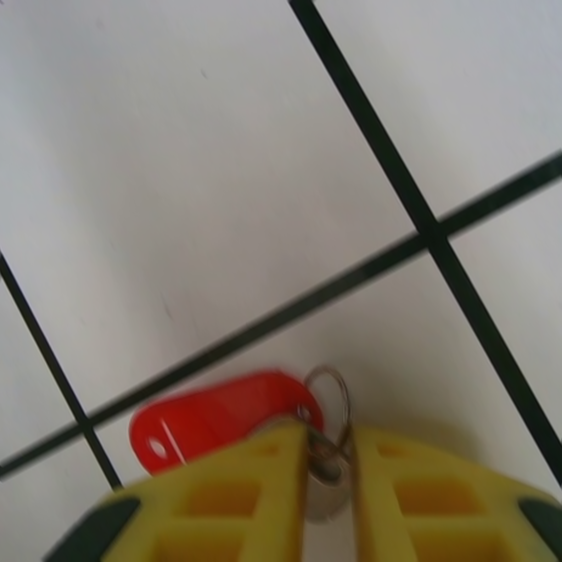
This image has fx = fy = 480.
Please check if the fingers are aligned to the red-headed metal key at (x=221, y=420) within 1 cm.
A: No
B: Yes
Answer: A
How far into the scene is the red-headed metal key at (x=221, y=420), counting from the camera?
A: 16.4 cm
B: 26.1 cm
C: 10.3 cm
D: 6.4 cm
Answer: C
